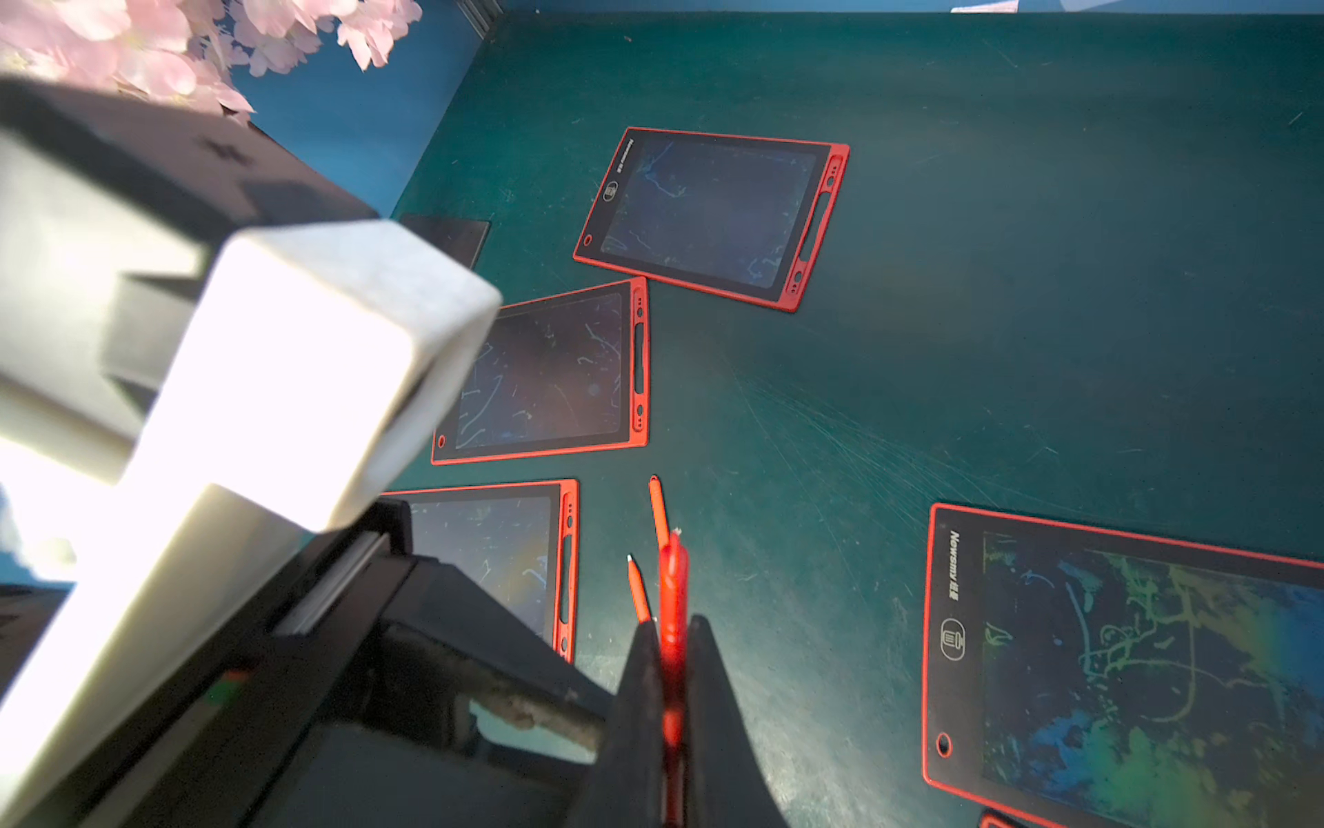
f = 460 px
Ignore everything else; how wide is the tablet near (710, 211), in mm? 144
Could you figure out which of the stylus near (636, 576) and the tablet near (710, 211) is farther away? tablet
